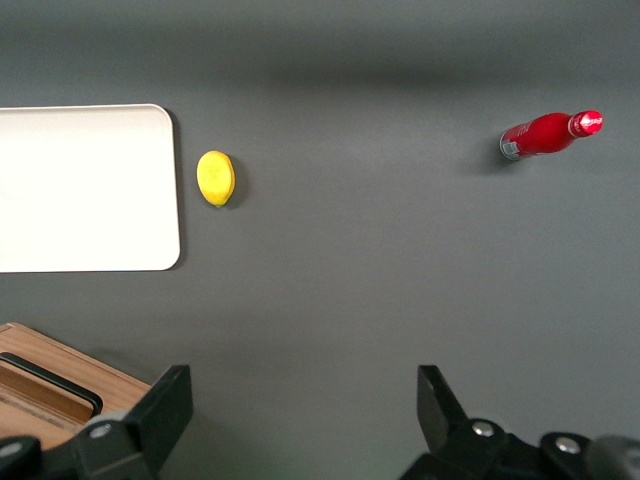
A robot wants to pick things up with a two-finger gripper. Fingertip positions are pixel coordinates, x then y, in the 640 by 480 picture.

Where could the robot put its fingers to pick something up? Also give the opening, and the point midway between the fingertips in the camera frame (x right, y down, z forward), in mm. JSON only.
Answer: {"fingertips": [[192, 176], [246, 179]], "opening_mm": 88, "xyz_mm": [-169, -100, 620]}

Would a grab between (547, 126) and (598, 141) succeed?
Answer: Yes

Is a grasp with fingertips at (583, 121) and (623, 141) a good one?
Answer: No

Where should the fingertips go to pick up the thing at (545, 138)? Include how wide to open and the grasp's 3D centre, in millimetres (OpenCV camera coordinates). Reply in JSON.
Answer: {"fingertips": [[574, 107], [581, 145]], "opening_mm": 46, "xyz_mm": [307, -138, 462]}

